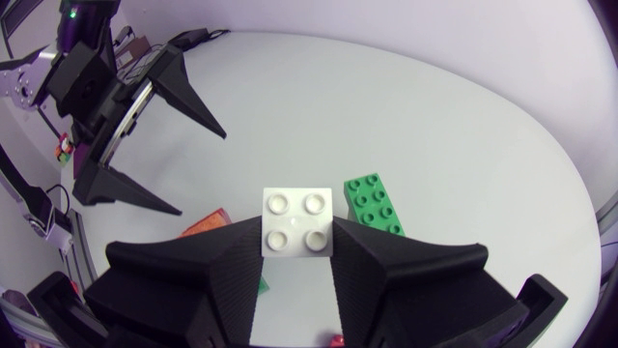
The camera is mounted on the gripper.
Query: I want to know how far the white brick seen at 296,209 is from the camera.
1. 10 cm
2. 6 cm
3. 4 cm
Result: 1
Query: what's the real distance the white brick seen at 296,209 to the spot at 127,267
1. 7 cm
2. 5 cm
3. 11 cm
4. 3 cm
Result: 1
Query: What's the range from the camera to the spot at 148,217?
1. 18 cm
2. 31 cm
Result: 2
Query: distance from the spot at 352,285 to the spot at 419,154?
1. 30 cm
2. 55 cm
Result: 1
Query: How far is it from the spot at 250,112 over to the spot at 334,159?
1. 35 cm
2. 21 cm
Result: 2
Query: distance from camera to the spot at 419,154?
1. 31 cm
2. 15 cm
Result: 1
